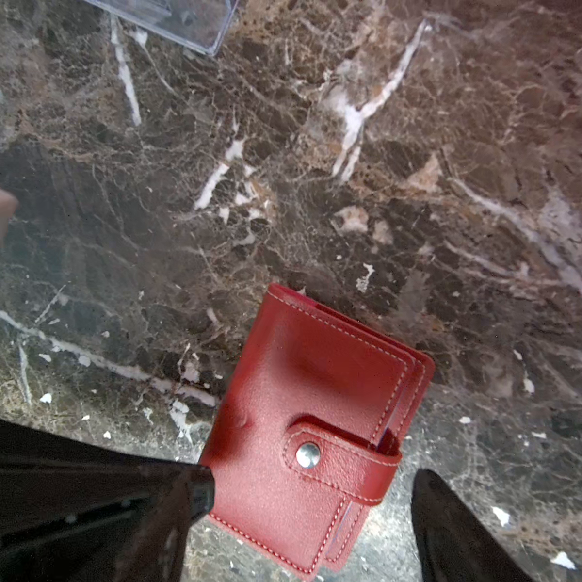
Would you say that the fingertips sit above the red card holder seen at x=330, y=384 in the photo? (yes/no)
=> no
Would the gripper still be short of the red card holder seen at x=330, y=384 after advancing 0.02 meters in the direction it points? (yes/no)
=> yes
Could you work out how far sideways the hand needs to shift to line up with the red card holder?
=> right: 0.012 meters
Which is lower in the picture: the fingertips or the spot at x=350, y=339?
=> the fingertips
